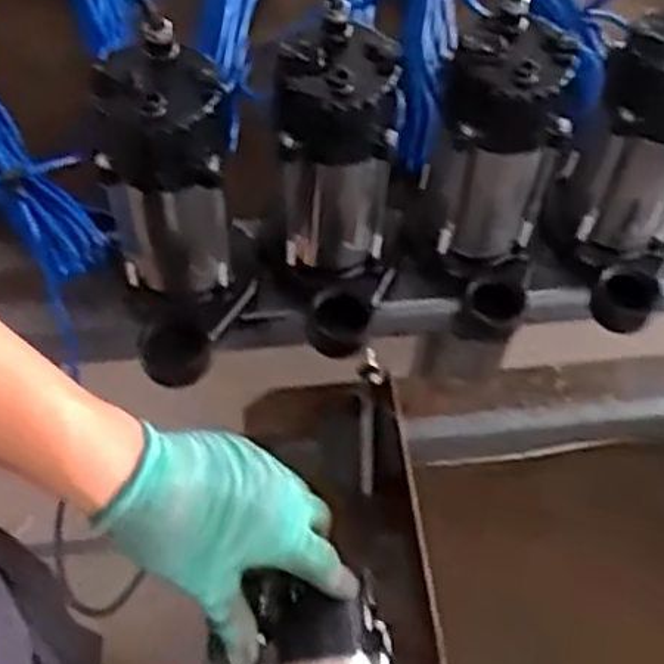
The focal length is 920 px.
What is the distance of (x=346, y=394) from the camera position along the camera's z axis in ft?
2.48

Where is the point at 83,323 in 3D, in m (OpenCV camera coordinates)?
(-0.211, -0.007, 0.784)

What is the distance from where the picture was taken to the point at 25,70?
1142 mm

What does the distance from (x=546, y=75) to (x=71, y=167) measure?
17.34 inches

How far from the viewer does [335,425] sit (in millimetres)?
753

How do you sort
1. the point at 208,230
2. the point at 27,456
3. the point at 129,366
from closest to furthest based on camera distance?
1. the point at 27,456
2. the point at 208,230
3. the point at 129,366

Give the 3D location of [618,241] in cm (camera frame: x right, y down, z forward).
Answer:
(26.0, -8.2, 82.1)

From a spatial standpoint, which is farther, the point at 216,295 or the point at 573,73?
the point at 216,295

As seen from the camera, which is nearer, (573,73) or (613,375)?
(573,73)

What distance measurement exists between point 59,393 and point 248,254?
0.33 m

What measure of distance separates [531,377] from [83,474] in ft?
1.40

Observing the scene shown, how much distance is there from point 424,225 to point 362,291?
108mm

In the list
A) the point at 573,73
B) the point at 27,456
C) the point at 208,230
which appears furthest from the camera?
the point at 208,230

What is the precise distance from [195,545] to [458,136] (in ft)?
1.17

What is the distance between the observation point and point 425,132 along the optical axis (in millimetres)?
801

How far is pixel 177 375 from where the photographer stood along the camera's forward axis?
753 mm

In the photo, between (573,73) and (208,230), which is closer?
(573,73)

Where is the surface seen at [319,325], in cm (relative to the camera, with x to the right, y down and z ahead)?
(-1.0, -0.6, 75.4)

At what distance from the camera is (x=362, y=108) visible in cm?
62.2

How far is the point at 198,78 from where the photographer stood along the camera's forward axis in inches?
24.81

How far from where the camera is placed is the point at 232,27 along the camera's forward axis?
3.309ft

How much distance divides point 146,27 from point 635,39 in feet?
1.19

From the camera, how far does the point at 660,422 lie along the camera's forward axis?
0.81m
